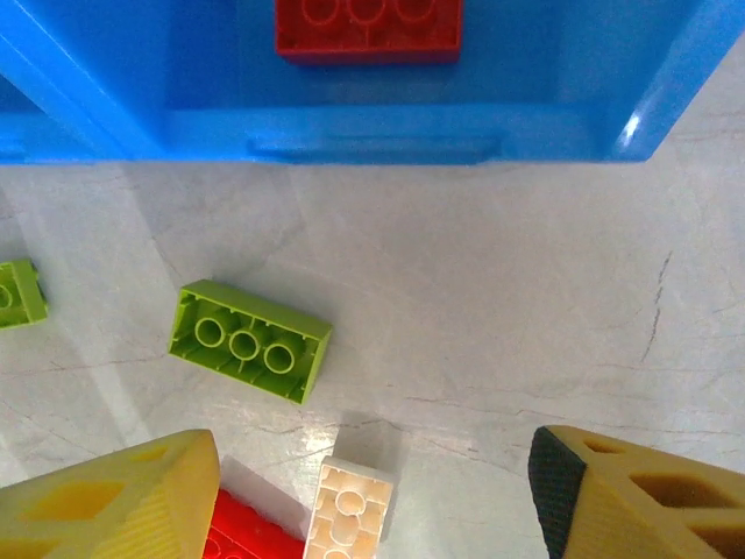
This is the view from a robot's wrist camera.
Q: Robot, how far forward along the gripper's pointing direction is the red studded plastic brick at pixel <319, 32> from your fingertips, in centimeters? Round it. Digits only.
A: 11
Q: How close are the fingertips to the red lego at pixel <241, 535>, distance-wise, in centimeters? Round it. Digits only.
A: 16
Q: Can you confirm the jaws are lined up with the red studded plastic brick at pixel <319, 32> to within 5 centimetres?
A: No
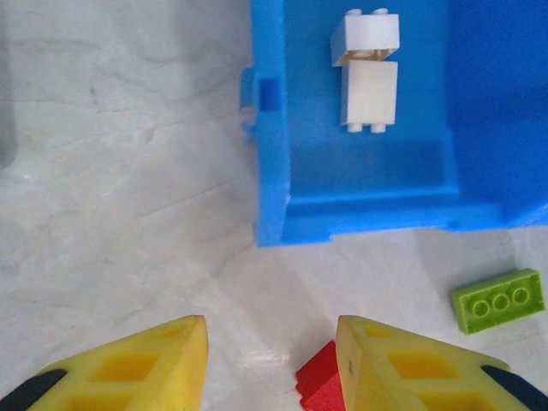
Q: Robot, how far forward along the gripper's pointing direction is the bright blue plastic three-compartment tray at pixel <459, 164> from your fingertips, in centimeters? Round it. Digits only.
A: 15
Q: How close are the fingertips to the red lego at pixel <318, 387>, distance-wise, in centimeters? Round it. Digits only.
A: 15
